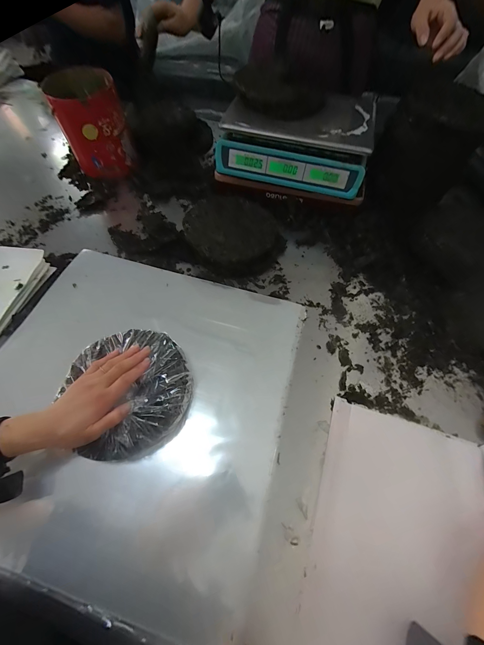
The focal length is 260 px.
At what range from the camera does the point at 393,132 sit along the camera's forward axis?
0.594 metres

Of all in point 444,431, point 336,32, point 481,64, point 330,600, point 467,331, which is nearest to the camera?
point 330,600

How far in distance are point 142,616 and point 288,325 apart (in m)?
0.453

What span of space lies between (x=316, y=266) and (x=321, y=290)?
0.066 metres

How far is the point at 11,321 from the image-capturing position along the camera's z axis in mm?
493

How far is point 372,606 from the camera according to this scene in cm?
31.0

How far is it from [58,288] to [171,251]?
0.235 m

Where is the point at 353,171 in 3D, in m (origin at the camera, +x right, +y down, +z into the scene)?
(0.236, -0.319, 0.557)

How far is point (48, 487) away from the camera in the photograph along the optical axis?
39.9cm

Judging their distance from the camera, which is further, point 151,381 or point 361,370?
point 361,370

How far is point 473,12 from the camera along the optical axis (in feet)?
2.332

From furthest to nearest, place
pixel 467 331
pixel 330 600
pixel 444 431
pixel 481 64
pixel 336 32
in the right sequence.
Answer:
pixel 481 64 → pixel 336 32 → pixel 467 331 → pixel 444 431 → pixel 330 600

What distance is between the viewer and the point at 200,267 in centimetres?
58.4

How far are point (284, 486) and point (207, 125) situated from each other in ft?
3.209

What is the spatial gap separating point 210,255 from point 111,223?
295 mm

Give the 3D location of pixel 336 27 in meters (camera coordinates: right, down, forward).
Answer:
(0.215, -0.673, 0.604)

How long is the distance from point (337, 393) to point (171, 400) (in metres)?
0.277

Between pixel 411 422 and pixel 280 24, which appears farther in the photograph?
pixel 280 24

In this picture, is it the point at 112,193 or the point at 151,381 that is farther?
the point at 112,193

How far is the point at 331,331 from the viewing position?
51.8cm

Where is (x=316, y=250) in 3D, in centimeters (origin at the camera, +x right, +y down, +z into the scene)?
(17.4, -16.9, 62.1)

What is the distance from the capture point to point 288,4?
2.013 ft

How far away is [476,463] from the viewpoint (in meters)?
0.394
